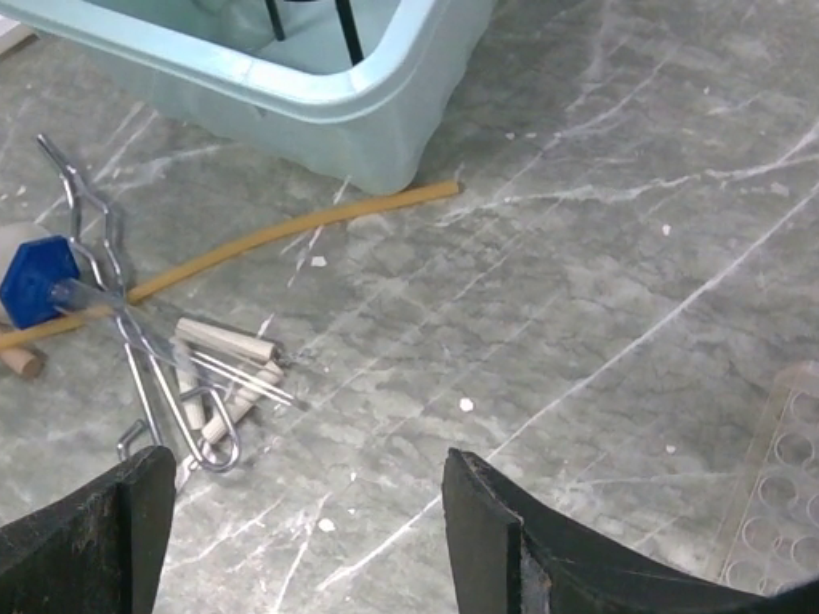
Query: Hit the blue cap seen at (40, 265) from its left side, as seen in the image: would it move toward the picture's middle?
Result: yes
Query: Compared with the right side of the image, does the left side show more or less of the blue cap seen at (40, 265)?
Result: more
